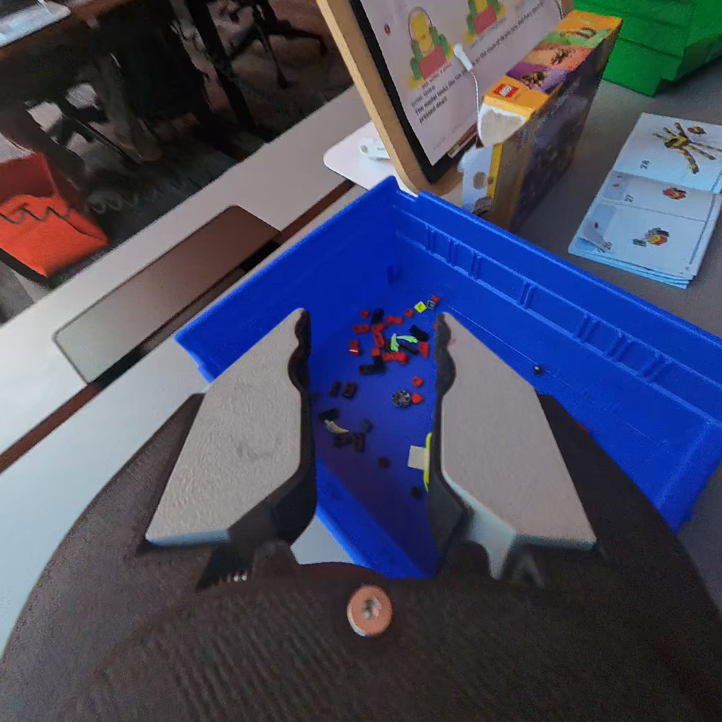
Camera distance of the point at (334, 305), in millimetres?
344 mm
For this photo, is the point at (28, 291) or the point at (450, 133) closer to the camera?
the point at (450, 133)
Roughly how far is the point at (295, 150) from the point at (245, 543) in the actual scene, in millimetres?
572 mm
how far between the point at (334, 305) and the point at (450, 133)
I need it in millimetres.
190 mm
